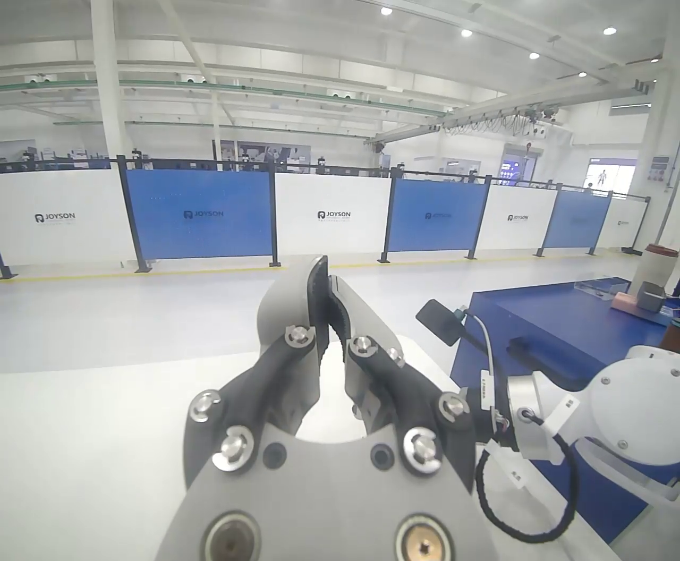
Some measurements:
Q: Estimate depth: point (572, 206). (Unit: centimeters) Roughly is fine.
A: 371
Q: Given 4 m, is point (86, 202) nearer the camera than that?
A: Yep
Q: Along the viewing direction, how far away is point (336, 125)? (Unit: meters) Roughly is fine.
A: 5.14
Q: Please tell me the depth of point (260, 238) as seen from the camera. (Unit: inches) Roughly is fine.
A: 118
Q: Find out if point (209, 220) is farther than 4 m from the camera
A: Nope
